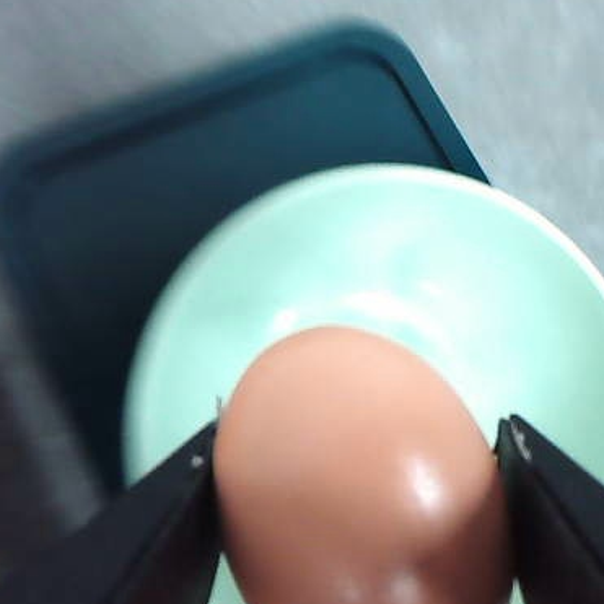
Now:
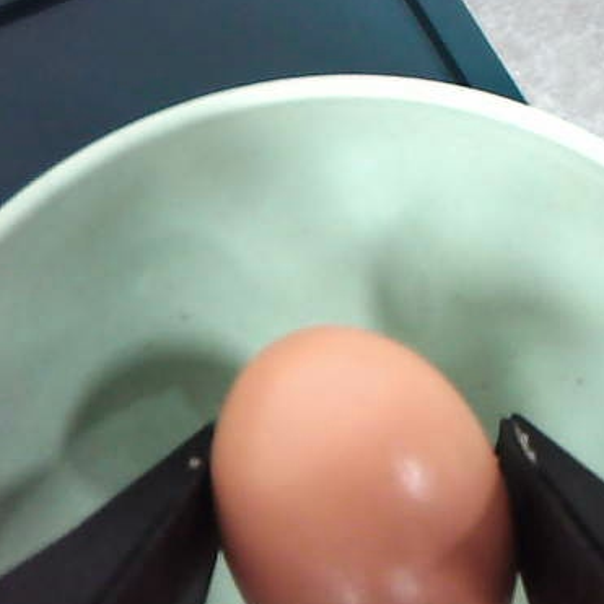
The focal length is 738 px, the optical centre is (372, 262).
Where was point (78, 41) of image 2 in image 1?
[217, 135]
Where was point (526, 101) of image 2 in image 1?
[489, 182]
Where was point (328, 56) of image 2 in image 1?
[367, 148]
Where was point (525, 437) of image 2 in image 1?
on the gripper
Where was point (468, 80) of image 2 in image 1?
[453, 166]
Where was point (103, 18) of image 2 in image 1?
[231, 121]
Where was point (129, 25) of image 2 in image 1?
[247, 126]
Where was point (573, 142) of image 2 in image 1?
[508, 209]
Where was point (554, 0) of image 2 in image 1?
[508, 117]
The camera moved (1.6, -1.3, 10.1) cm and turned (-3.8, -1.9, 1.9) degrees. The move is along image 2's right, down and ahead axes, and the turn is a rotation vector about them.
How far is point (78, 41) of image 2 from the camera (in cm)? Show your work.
In image 1: (217, 135)
Lens distortion: small
With the camera's turn undone = (217, 135) rotated by (3.8, 1.9, -1.9) degrees = (236, 90)
Disparity in x = 236 - 78 = 158 px
Pixels from centre = 236 - 372 = -136 px
Depth = (focal length × move right - pixels from centre × move ahead) / disparity = (738 × 1.6 - (-136) × 10.1) / 158 = (1180.8 - (-1373.6)) / 158 = 2554.4 / 158 = 16.2 cm
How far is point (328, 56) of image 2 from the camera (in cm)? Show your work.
In image 1: (367, 148)
Lens distortion: small
With the camera's turn undone = (367, 148) rotated by (3.8, 1.9, -1.9) degrees = (387, 97)
Disparity in x = 387 - 328 = 59 px
Pixels from centre = 387 - 372 = 15 px
Depth = (focal length × move right - pixels from centre × move ahead) / disparity = (738 × 1.6 - 15 × 10.1) / 59 = (1180.8 - 151.5) / 59 = 1029.3 / 59 = 17.4 cm
